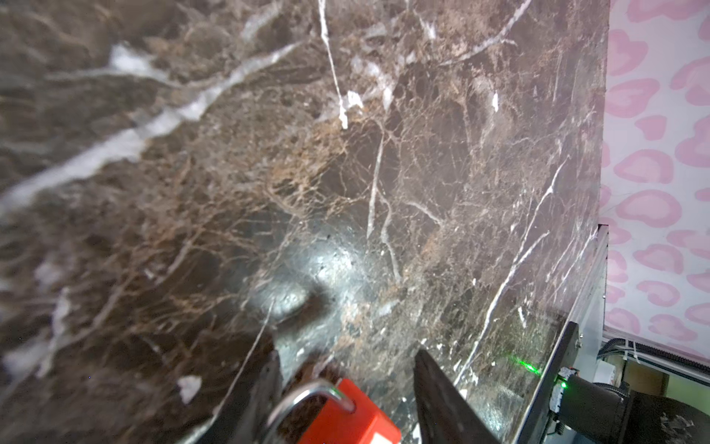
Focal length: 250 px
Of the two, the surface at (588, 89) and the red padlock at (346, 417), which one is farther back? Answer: the surface at (588, 89)
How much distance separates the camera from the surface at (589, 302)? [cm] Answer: 44.2 cm
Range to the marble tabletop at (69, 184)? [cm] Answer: 6.0 cm
